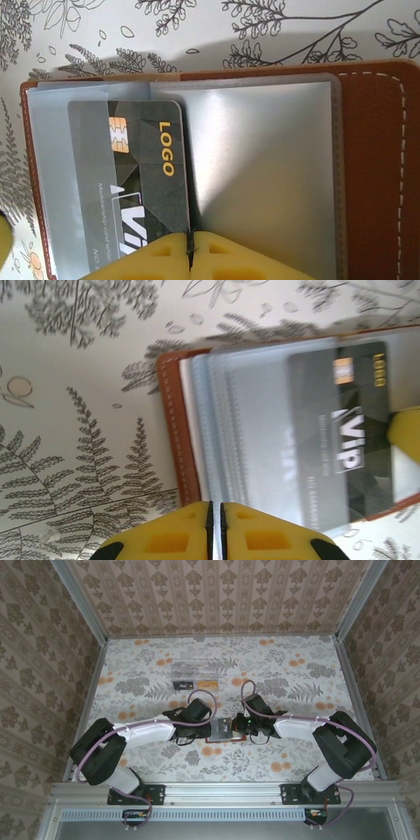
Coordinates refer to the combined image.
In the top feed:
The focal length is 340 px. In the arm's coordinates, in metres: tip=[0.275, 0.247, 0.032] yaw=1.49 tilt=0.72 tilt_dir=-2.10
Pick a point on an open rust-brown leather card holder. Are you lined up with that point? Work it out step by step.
Open rust-brown leather card holder: at (379, 173)
Where the gripper would land if it went straight down: (227, 224)
Gap right in the image ≈ 0.043 m
Gap up in the image ≈ 0.026 m
Image right, in the arm's axes = (cos(yaw), sin(yaw)) = (cos(1.49), sin(1.49)) = (0.081, 0.997)
Image up, in the arm's axes = (-sin(yaw), cos(yaw)) = (-0.997, 0.081)
Move = gap right × image right + gap up × image up = 0.043 × (0.081, 0.997) + 0.026 × (-0.997, 0.081) = (-0.022, 0.045) m
Target = tip + move = (0.275, 0.247) + (-0.022, 0.045) = (0.253, 0.292) m
Length of the move = √((-0.022)² + 0.045²) = 0.050 m
Lined up (within 0.02 m)? 0.050 ≥ 0.02, so no
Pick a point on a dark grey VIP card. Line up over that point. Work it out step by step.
Dark grey VIP card: at (127, 173)
Where the gripper would land if it went straight down: (227, 224)
Gap right in the image ≈ -0.024 m
Gap up in the image ≈ 0.017 m
Image right, in the arm's axes = (cos(yaw), sin(yaw)) = (cos(1.49), sin(1.49)) = (0.081, 0.997)
Image up, in the arm's axes = (-sin(yaw), cos(yaw)) = (-0.997, 0.081)
Move = gap right × image right + gap up × image up = -0.024 × (0.081, 0.997) + 0.017 × (-0.997, 0.081) = (-0.019, -0.023) m
Target = tip + move = (0.275, 0.247) + (-0.019, -0.023) = (0.256, 0.224) m
Length of the move = √((-0.019)² + (-0.023)²) = 0.030 m
Lined up before the move (within 0.02 m)? 0.030 ≥ 0.02, so no
